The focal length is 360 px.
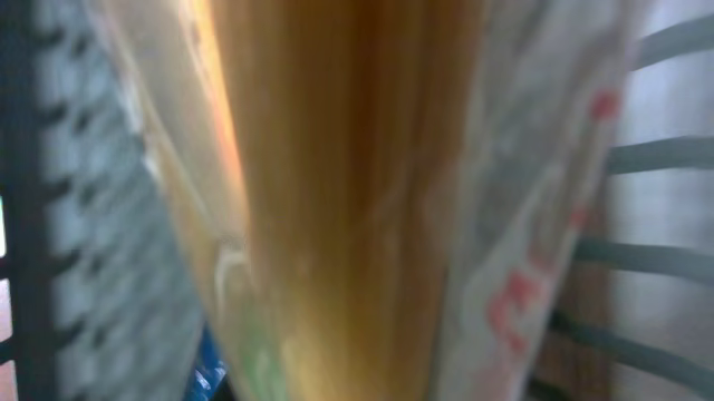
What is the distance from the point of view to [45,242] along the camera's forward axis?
18.5 centimetres

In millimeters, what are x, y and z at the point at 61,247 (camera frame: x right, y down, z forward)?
(-159, 27, 196)

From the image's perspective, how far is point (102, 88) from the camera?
0.667ft

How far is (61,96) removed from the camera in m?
0.197

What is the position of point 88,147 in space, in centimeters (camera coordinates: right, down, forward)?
(-14.9, -2.9, 20.2)

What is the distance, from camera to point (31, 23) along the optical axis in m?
0.185

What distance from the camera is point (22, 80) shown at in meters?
0.179

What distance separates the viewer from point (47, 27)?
192 mm

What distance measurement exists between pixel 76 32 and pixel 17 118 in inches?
2.34

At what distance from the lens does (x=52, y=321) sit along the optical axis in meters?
0.188

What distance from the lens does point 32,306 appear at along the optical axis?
0.176m

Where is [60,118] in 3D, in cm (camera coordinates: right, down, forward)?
(-16.1, -4.4, 19.6)

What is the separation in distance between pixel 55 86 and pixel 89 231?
0.081 m

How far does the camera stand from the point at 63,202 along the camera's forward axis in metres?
0.197

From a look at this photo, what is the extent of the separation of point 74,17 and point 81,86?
0.038 m
